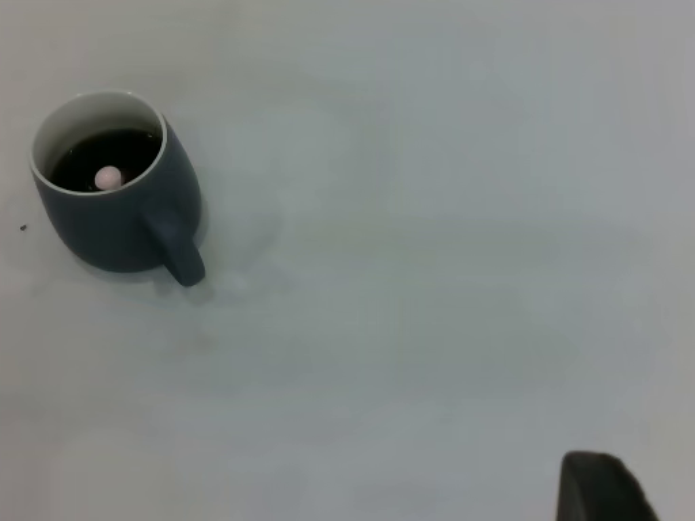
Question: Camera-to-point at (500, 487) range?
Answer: Approximately 47 centimeters

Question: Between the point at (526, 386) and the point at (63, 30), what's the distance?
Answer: Approximately 44 centimeters

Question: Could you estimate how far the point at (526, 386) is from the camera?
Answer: Approximately 51 centimeters

